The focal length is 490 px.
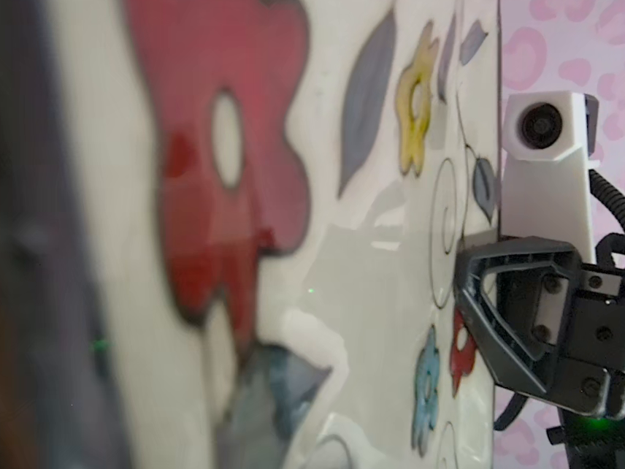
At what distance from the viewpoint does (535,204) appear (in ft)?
0.830

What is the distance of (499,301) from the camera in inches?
9.17

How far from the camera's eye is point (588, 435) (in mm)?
300

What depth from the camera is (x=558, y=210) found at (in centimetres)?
24.8

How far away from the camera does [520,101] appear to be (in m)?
0.257

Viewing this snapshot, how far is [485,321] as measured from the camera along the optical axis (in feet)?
0.636

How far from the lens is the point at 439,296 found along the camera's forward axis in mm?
156

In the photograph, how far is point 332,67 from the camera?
6.6 cm

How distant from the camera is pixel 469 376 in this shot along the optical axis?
0.645ft
